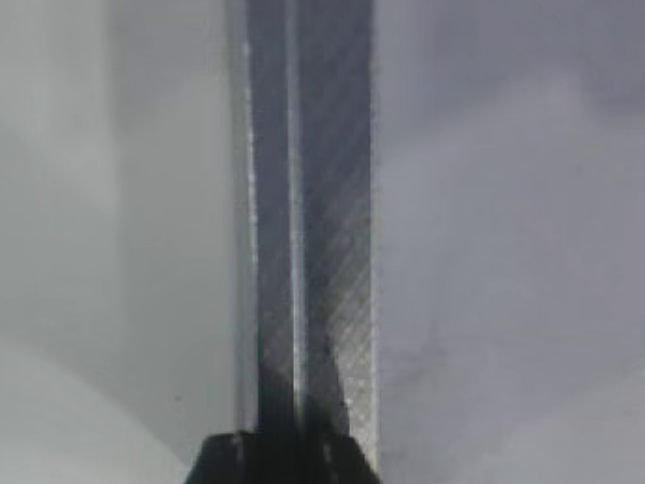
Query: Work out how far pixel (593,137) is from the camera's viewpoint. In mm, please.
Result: Roughly 125 millimeters.
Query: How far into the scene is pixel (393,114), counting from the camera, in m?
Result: Roughly 0.112 meters.
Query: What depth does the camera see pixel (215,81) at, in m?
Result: Roughly 0.112 meters.
